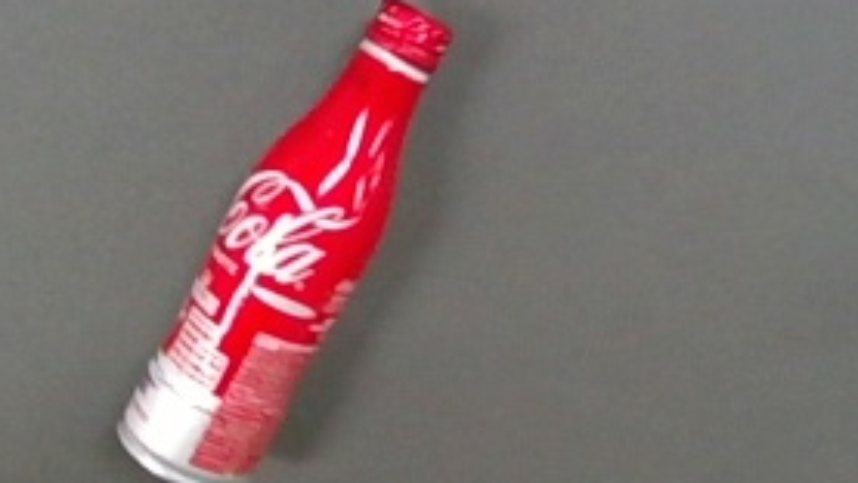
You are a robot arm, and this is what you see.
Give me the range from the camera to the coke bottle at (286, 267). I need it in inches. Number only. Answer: 15.8
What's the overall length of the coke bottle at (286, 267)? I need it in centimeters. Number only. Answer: 18.4
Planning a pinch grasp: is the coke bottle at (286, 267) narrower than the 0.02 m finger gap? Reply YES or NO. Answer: NO
